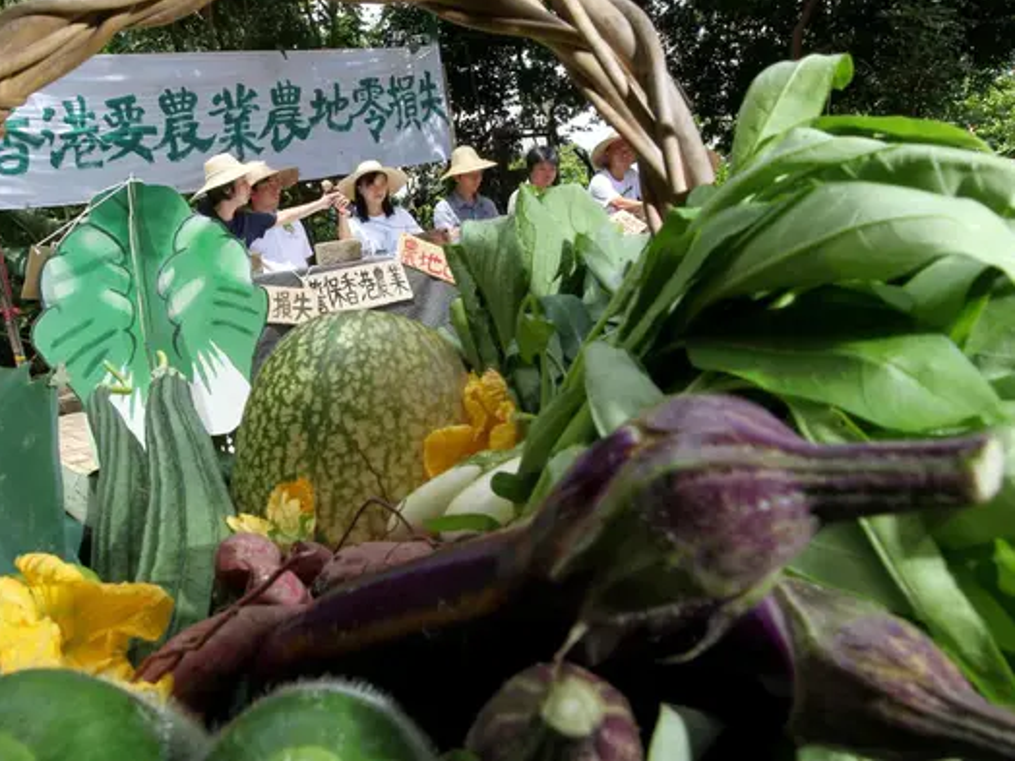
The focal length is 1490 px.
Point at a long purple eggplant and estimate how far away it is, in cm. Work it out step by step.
Location: (651, 535)
Edges: (262, 645), (988, 436)
Apparent span = √((988 - 262)² + (645 - 436)²) = 755 px
Physical span ≈ 24.0 cm
Depth = focal length × physical span / apparent span = 1490 × 24.0 / 755 = 47.4 cm
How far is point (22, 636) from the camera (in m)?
0.61
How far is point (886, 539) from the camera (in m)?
0.52
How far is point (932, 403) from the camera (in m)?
0.53
